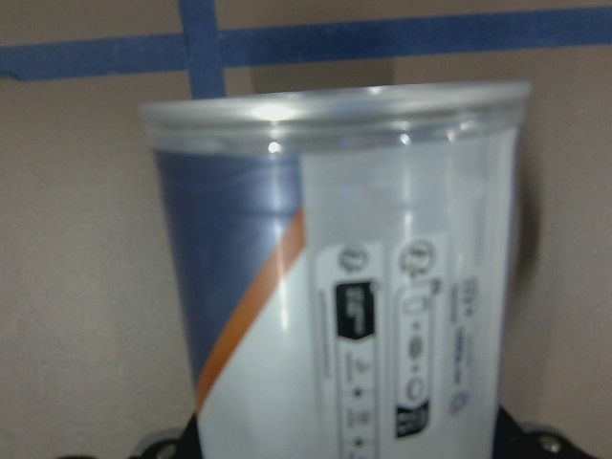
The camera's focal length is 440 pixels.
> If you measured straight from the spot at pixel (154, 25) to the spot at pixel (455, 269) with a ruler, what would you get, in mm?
My estimate is 105 mm.
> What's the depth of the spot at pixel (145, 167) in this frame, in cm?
Roughly 13.7 cm.
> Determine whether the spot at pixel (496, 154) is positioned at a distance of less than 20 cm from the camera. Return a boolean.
True
